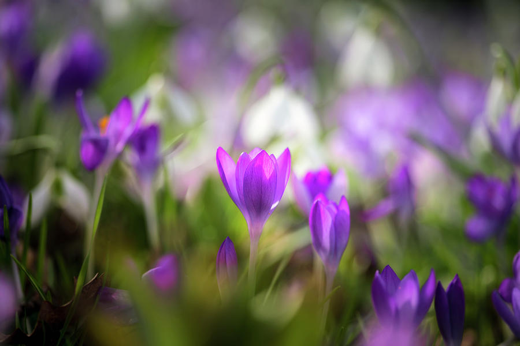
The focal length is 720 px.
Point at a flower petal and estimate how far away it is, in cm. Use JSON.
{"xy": [260, 187], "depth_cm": 33.7}
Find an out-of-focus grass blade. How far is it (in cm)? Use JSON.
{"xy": [27, 237], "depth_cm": 37.4}
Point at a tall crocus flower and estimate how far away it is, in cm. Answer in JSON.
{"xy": [255, 188], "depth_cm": 33.7}
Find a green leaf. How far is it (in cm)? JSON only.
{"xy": [42, 251], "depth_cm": 38.7}
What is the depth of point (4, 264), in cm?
36.1
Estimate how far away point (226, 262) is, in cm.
33.7
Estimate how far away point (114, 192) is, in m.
0.507
